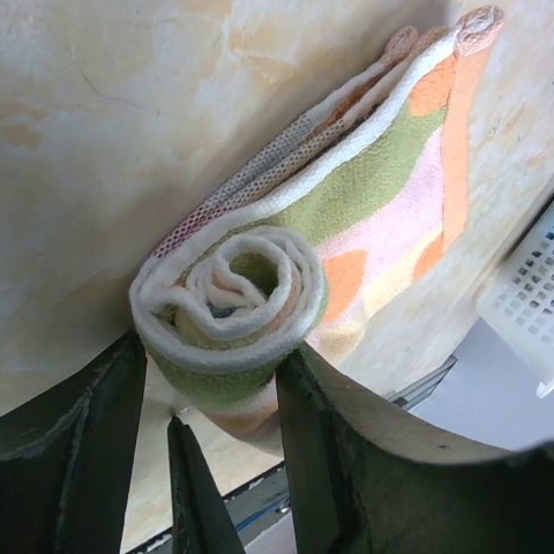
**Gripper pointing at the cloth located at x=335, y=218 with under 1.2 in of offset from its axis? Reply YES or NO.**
NO

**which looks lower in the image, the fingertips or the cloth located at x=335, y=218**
The fingertips.

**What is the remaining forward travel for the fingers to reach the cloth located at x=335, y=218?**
Approx. 3.4 cm.

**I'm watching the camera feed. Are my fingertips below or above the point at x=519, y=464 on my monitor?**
Above.

